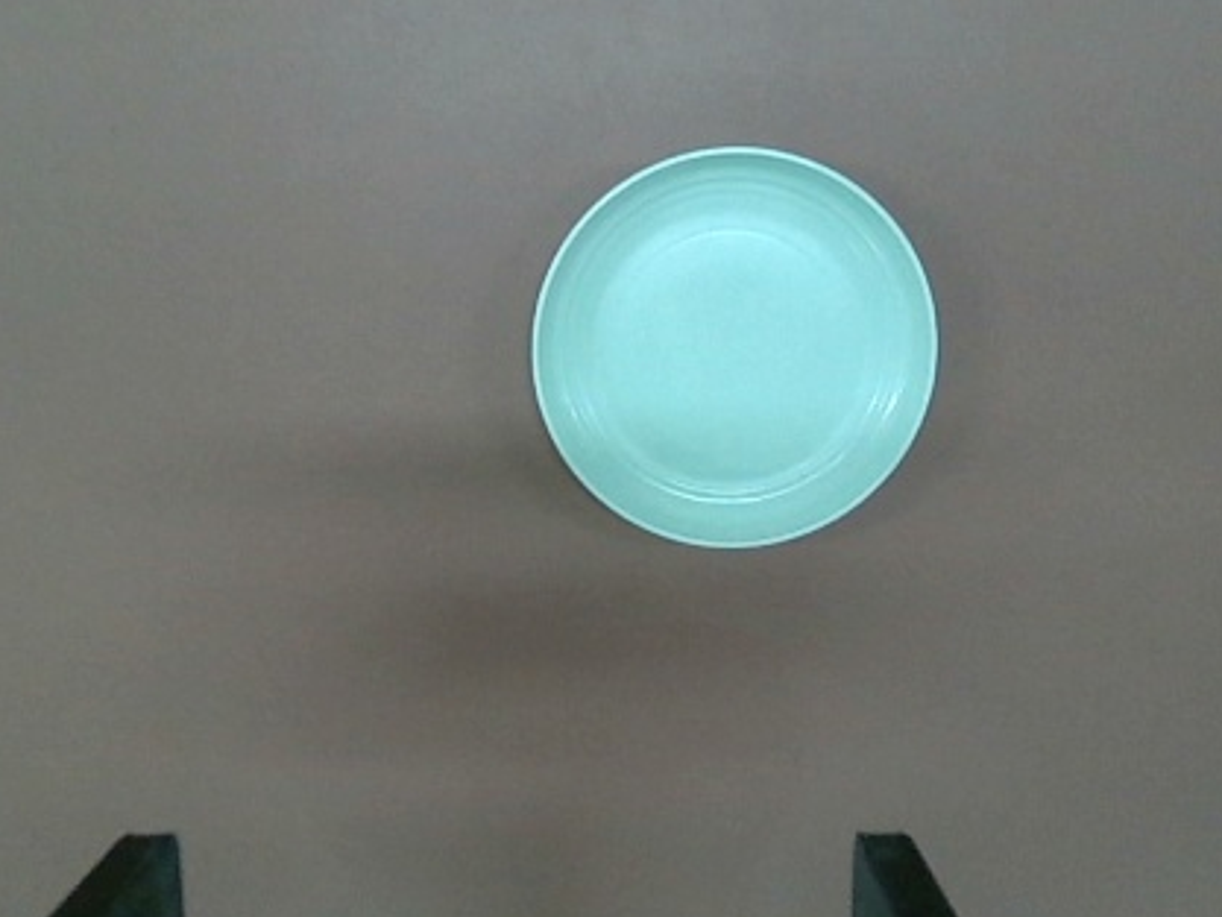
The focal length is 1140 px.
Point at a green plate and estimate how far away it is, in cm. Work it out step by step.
Location: (737, 306)
Edges: (534, 347), (936, 347)
Apparent span = 936 - 534 = 402 px
Real span ≈ 19.6 cm
Distance = focal length × real span / apparent span = 1140 × 19.6 / 402 = 55.6 cm
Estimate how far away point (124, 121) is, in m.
0.562
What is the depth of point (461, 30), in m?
0.550
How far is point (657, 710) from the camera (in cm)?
62.1
